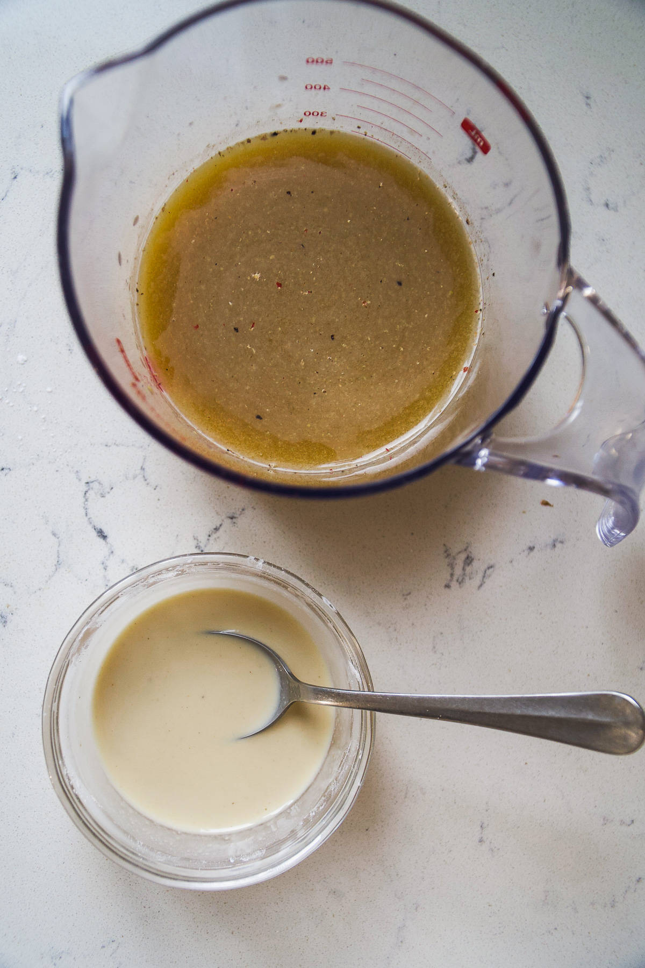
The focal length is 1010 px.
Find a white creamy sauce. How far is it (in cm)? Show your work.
Location: (209, 711)
Opposite edges: (205, 590), (211, 830)
Size in the image = √((211 − 205)² + (830 − 590)²) = 240 px
Actual size ≈ 6.9 cm
Depth = focal length × actual size / size in the image = 1010 × 6.9 / 240 = 29.0 cm
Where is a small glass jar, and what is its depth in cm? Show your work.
Location: (141, 828)
Opposite edges: (167, 559), (228, 887)
Size in the image = √((228 − 167)² + (887 − 559)²) = 334 px
Actual size ≈ 9.6 cm
Depth = focal length × actual size / size in the image = 1010 × 9.6 / 334 = 29.0 cm
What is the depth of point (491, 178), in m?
0.273
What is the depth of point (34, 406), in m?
0.296
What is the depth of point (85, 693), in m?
0.291
